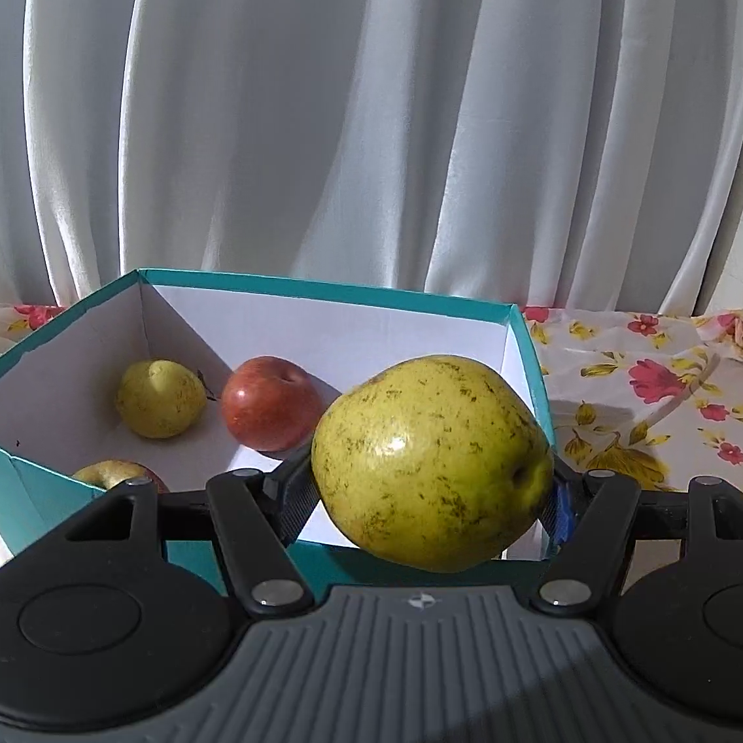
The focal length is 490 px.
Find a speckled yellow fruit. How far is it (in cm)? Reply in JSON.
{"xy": [431, 460], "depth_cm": 9.4}
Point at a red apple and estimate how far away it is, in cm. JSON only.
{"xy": [271, 405], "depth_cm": 29.9}
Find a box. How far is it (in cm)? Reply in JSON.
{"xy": [35, 416], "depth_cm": 22.6}
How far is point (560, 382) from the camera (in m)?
0.441
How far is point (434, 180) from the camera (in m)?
0.491
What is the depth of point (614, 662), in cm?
4.2
